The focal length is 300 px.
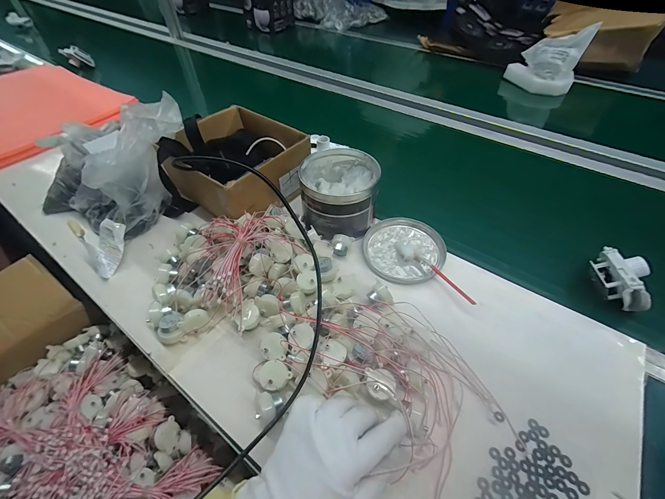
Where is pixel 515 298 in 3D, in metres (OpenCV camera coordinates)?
(0.257, 0.068, 0.420)

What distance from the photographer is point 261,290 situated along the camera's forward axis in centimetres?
41.5

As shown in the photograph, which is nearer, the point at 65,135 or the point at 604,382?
the point at 604,382

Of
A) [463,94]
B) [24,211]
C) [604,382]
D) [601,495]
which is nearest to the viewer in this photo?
[601,495]

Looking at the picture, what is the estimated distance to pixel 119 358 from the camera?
0.482 m

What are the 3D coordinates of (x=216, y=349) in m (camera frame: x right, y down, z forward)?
(-0.150, 0.129, 0.388)

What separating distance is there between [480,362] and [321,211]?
0.982 feet

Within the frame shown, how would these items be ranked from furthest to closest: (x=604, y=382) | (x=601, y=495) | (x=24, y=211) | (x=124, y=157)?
(x=24, y=211) > (x=124, y=157) > (x=604, y=382) > (x=601, y=495)

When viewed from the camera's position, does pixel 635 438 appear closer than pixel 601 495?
No

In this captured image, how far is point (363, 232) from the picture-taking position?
0.493 m

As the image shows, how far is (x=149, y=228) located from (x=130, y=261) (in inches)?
2.81

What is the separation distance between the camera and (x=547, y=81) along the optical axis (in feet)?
2.710

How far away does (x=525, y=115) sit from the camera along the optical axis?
93.4cm

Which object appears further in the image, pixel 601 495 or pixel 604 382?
pixel 604 382

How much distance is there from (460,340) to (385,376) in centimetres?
12.3

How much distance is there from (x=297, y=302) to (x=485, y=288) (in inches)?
10.87

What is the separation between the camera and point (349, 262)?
471mm

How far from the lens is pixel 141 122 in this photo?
43.8cm

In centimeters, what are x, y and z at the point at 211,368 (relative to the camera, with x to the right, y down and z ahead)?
(-15.1, 14.9, 37.2)

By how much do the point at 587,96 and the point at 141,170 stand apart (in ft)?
4.350

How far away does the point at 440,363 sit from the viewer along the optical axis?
356mm

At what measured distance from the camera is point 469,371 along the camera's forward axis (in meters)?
0.349

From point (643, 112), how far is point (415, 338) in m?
1.104
